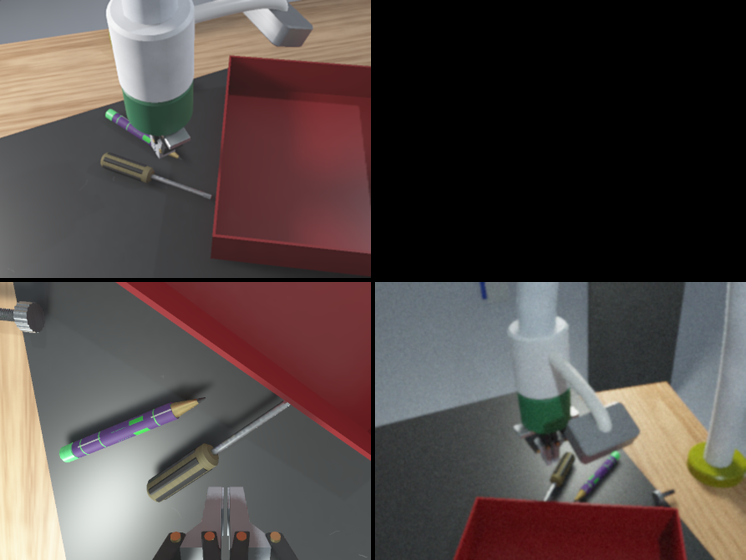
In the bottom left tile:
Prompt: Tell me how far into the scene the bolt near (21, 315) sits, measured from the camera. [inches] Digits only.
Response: 8

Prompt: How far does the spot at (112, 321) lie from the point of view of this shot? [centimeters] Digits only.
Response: 20

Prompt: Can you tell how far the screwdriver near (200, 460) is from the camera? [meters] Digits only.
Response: 0.22

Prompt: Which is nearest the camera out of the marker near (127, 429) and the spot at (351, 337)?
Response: spot at (351, 337)

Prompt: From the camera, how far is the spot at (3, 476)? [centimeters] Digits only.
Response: 29

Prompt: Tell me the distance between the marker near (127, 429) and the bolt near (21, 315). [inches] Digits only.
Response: 4

